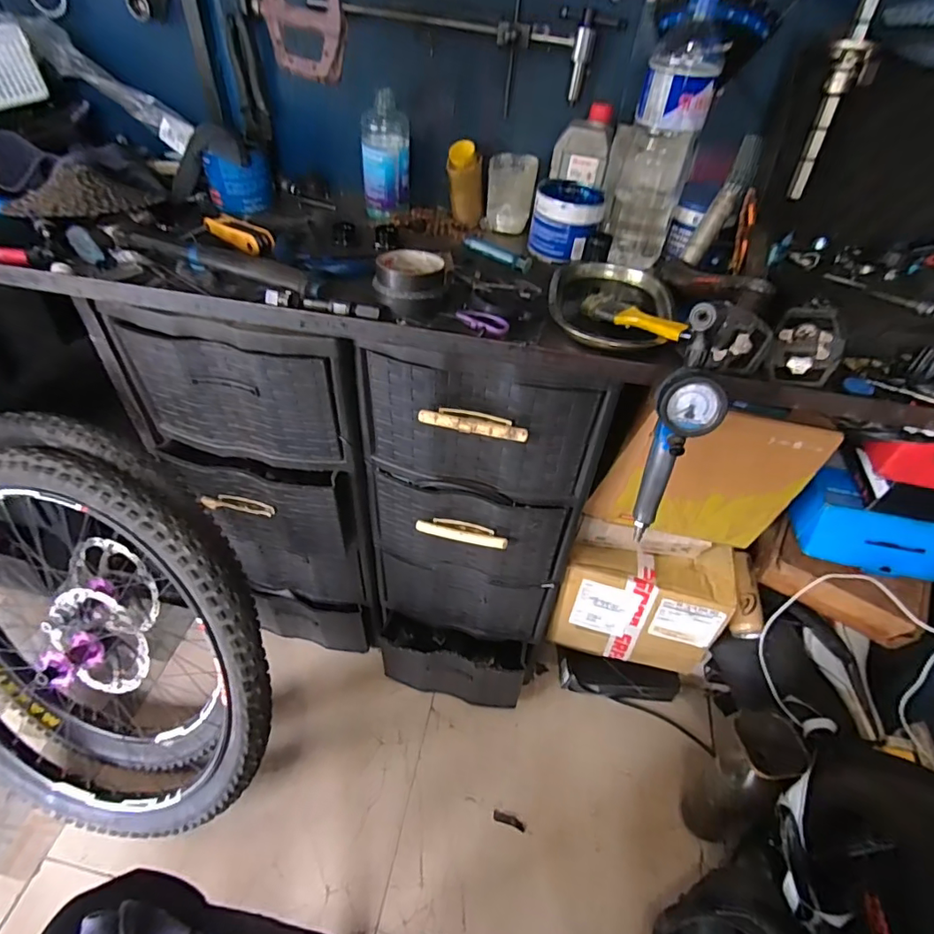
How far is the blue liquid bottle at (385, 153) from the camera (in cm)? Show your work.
Endpoints: (384, 87), (384, 221)
True size ~ 20.8 cm
Size in pixels = 221 - 87 = 134 px
Focal length ~ 520 px
Distance = focal length * true size / size in pixels = 520 * 20.8 / 134 = 80.7 cm
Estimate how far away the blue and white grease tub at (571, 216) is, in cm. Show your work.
Endpoints: (573, 181), (558, 264)
True size ~ 12.6 cm
Size in pixels = sqrt((573 - 558)**2 + (264 - 181)**2) = 84 px
Distance = focal length * true size / size in pixels = 520 * 12.6 / 84 = 78.0 cm
